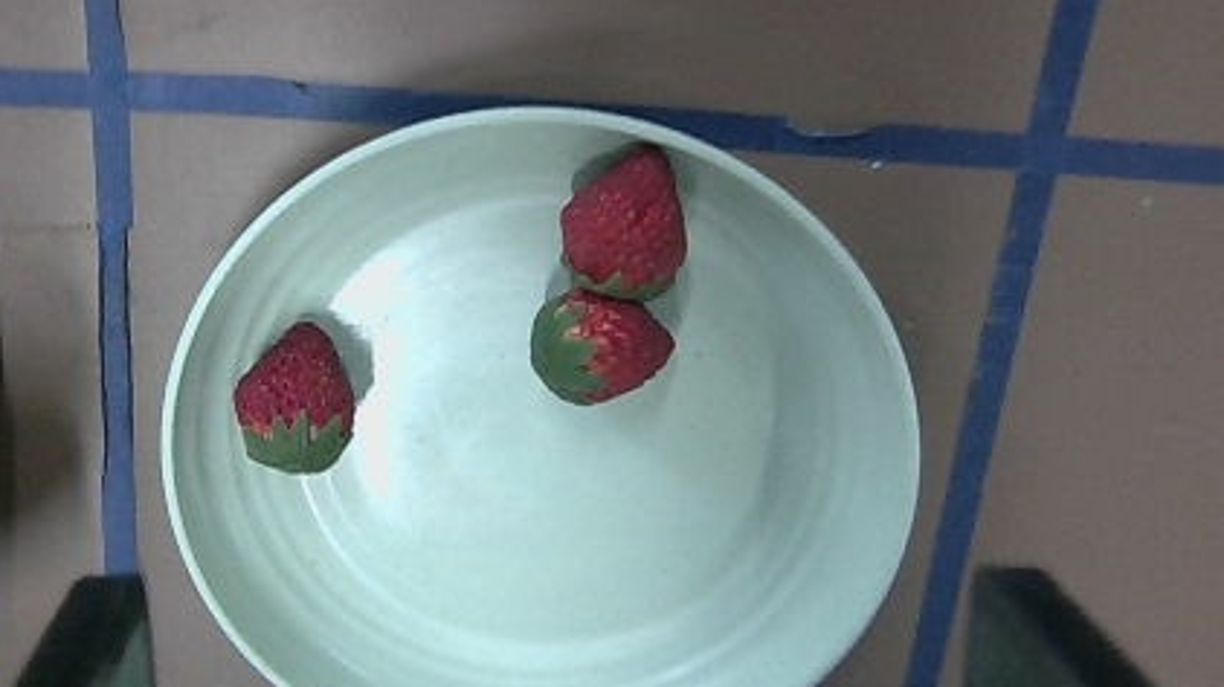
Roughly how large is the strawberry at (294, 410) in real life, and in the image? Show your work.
True size ≈ 3.2 cm
Edge pixels: (250, 455), (340, 365)
Size in pixels = √((340 - 250)² + (455 - 365)²) = 127 px
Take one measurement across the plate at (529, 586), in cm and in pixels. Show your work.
True size ≈ 19.4 cm
Edge pixels: (163, 444), (918, 444)
Size in pixels = 918 - 163 = 755 px
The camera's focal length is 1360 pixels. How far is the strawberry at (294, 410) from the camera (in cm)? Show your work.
Depth = focal length · true size / size in pixels = 1360 · 3.2 / 127 = 34.3 cm
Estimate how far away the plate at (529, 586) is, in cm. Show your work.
Depth = focal length · true size / size in pixels = 1360 · 19.4 / 755 = 34.9 cm
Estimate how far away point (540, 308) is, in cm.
34.5
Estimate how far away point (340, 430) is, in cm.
34.6
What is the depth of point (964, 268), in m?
0.35
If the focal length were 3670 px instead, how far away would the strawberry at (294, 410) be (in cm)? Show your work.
Depth = focal length · true size / size in pixels = 3670 · 3.2 / 127 = 92.5 cm
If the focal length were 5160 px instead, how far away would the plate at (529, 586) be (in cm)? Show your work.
Depth = focal length · true size / size in pixels = 5160 · 19.4 / 755 = 132.6 cm
